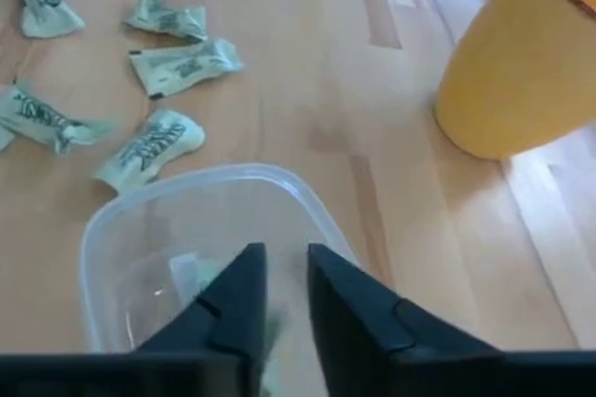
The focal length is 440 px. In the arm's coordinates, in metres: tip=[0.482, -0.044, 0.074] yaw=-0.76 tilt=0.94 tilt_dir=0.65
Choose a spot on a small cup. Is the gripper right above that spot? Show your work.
Small cup: at (554, 62)
Where the gripper would land: (236, 346)
Gap right in the image ≈ 0.131 m
Gap up in the image ≈ 0.113 m
Image right, in the arm's axes = (cos(yaw), sin(yaw)) = (cos(-0.76), sin(-0.76)) = (0.725, -0.689)
Image up, in the arm's axes = (-sin(yaw), cos(yaw)) = (0.689, 0.725)
Move = gap right × image right + gap up × image up = 0.131 × (0.725, -0.689) + 0.113 × (0.689, 0.725) = (0.173, -0.008) m
New position = tip + move = (0.482, -0.044) + (0.173, -0.008) = (0.655, -0.052) m
Length of the move = √(0.173² + (-0.008)²) = 0.173 m
Lined up (within 0.02 m)? 0.173 ≥ 0.02, so no
